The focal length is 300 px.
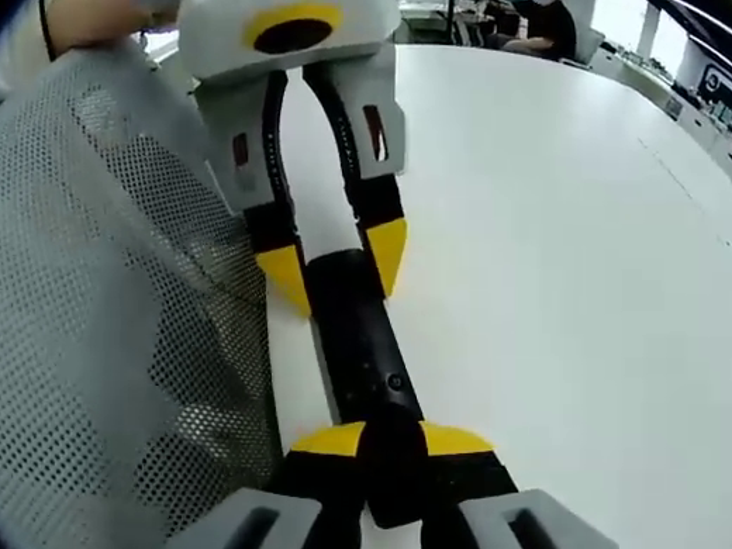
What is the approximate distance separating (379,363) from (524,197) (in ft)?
0.613

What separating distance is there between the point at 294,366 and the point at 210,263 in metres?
0.089

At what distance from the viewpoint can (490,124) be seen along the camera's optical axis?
0.296 m

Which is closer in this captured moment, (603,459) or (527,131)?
(603,459)

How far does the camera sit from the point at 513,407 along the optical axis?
13.4 centimetres

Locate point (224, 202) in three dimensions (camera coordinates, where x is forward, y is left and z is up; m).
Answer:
(0.126, 0.067, 0.035)

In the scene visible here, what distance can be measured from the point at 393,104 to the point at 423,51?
0.585m

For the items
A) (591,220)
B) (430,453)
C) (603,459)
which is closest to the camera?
(430,453)

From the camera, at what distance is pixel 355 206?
0.475 ft

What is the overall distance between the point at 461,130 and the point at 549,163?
0.103m

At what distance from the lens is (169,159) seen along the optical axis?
0.163 meters

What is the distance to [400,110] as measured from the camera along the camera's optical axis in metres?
0.125

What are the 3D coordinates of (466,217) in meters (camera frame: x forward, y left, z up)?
(0.211, -0.075, 0.044)

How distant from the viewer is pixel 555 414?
127mm

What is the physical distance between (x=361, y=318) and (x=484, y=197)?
14.7cm

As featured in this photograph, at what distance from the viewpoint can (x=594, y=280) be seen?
171 millimetres

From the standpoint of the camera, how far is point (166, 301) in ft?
0.457

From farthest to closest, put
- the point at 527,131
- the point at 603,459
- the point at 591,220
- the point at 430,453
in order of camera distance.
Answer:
the point at 527,131 > the point at 591,220 > the point at 603,459 > the point at 430,453

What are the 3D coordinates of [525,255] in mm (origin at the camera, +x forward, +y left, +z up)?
(188, -112, 15)

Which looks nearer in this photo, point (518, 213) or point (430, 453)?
point (430, 453)

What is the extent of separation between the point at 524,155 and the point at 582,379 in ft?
0.745

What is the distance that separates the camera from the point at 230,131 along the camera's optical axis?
111mm

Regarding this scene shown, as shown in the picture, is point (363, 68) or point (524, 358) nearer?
point (363, 68)
